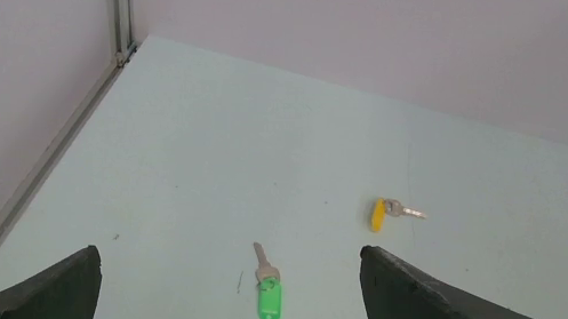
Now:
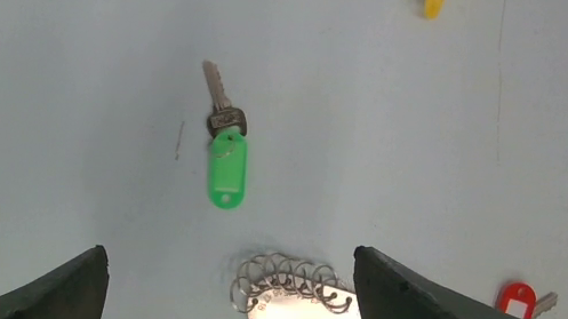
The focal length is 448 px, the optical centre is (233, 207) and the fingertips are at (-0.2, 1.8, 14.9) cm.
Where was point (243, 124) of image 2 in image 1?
[278, 276]
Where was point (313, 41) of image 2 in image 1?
[314, 238]
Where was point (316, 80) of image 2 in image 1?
[318, 257]
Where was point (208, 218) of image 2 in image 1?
out of view
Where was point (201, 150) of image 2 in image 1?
[253, 289]
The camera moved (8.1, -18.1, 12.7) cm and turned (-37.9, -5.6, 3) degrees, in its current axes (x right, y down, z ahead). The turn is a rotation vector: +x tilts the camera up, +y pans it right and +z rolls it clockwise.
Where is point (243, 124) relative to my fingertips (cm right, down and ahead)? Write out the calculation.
Match in image 1: (278, 276)
Lens distortion: small
Without the rotation = (278, 276) rotated by (37.9, 5.6, -3) degrees = (329, -49)
Shift in y = -49 - 124 = -173 px
Pixels from centre = -49 - 207 = -256 px
Depth = (focal length × move down - pixels from centre × move ahead) / shift = (448 × (-18.1) - (-256) × 12.7) / (-173) = (-8108.8 - (-3251.2)) / (-173) = -4857.6 / (-173) = 28.1 cm
Right of the camera = (x - centre x) × depth / focal length = (243 - 233) × 28.1 / 448 = 0.6 cm
Down from the camera = (y - centre y) × depth / focal length = (124 - 207) × 28.1 / 448 = -5.2 cm
Offset = (right, down, depth) - fingertips = (0.6, -5.2, 28.1) - (-0.2, 1.8, 14.9) = (0.8, -7.0, 13.2) cm
If I closed now, would that point be between the fingertips? no
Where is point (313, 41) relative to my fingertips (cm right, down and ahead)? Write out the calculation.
Match in image 1: (314, 238)
Lens distortion: small
Without the rotation = (314, 238) rotated by (37.9, 5.6, -3) degrees = (377, -106)
Shift in y = -106 - 41 = -147 px
Pixels from centre = -106 - 207 = -313 px
Depth = (focal length × move down - pixels from centre × move ahead) / shift = (448 × (-18.1) - (-313) × 12.7) / (-147) = (-8108.8 - (-3975.1)) / (-147) = -4133.7 / (-147) = 28.1 cm
Right of the camera = (x - centre x) × depth / focal length = (313 - 233) × 28.1 / 448 = 5.0 cm
Down from the camera = (y - centre y) × depth / focal length = (41 - 207) × 28.1 / 448 = -10.4 cm
Offset = (right, down, depth) - fingertips = (5.0, -10.4, 28.1) - (-0.2, 1.8, 14.9) = (5.2, -12.2, 13.2) cm
If I closed now, would that point be between the fingertips? no
